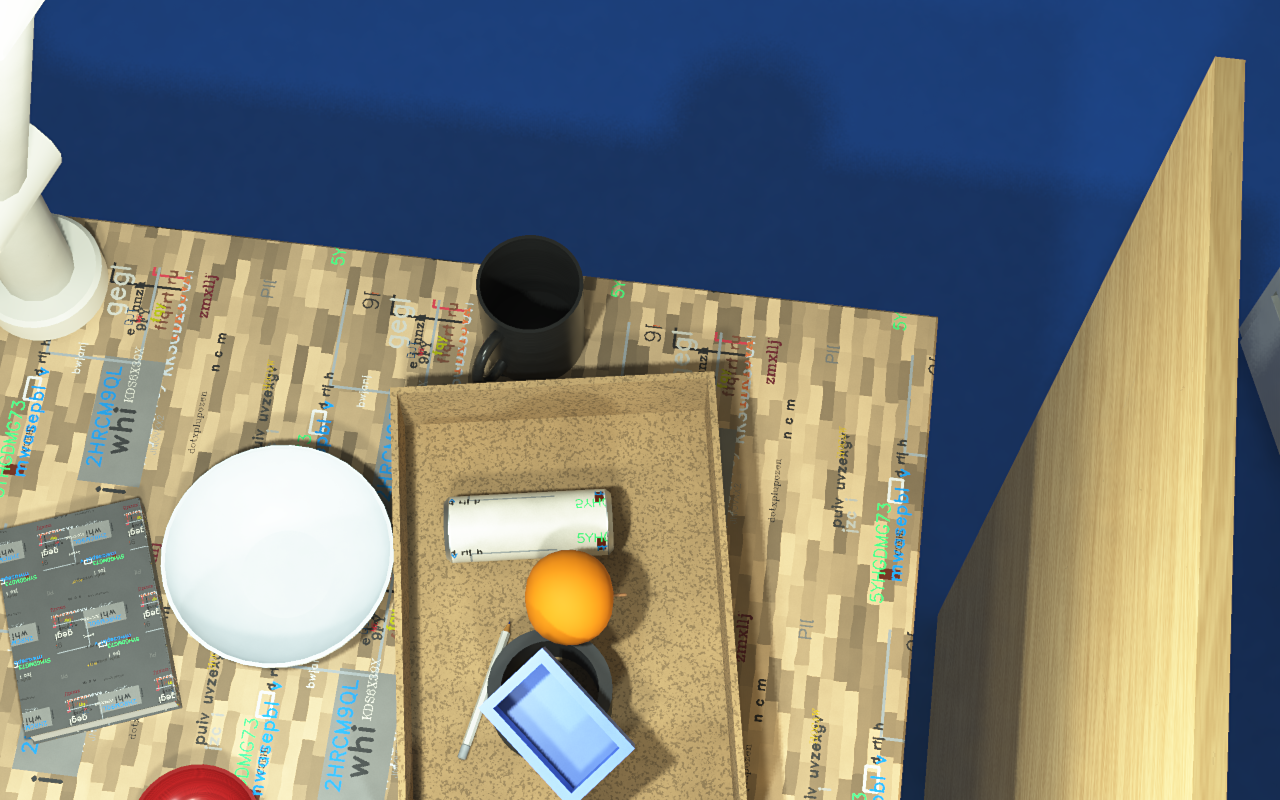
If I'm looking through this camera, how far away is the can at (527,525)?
1.76 metres
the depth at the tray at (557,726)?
1.70 metres
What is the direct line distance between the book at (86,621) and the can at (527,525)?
0.36 metres
